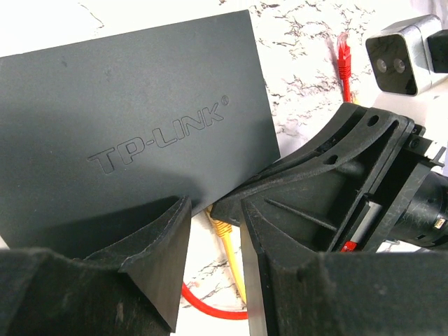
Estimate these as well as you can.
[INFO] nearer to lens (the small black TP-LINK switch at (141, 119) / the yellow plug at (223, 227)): The small black TP-LINK switch
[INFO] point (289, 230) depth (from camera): 18.4 centimeters
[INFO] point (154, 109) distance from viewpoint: 13.3 centimeters
